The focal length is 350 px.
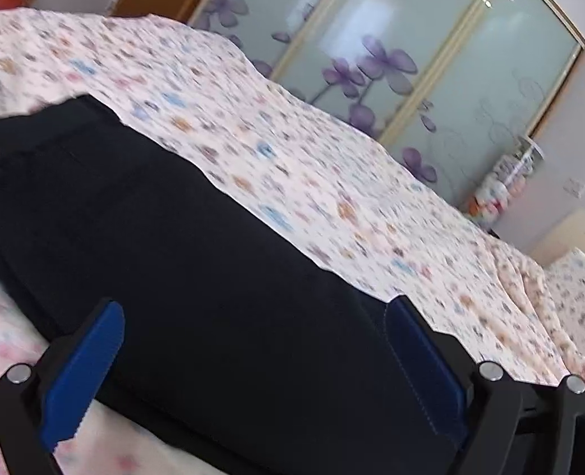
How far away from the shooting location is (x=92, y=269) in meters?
0.162

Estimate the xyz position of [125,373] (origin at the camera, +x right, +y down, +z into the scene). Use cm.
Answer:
(-7.6, 6.5, 13.8)

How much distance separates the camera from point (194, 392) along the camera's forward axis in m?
0.153

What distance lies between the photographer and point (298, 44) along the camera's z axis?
1.987 metres

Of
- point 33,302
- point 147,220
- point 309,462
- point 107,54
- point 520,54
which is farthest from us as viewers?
point 520,54

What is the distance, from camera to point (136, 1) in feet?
7.618

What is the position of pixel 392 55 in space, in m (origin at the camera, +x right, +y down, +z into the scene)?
(0.681, -1.159, 1.950)

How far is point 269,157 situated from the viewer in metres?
0.567

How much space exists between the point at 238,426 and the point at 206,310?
0.072 meters

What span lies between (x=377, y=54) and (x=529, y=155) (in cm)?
120.6

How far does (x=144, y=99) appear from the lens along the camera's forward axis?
0.451m

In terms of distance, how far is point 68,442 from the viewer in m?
0.103

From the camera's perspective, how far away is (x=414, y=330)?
0.311 feet

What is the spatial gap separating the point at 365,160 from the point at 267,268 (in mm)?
978

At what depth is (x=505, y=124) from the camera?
2.035 m

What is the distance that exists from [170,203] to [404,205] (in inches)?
33.61

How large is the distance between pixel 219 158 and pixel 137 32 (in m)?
0.445

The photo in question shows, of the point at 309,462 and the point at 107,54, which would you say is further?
the point at 107,54

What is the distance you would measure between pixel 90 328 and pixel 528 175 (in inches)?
97.72

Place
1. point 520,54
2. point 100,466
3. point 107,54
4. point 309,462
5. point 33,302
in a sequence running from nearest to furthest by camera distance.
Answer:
point 100,466
point 33,302
point 309,462
point 107,54
point 520,54

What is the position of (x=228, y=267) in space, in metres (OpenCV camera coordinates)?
(-0.044, 0.021, 0.235)

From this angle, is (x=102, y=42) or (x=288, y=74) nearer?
(x=102, y=42)

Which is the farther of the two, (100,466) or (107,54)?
(107,54)
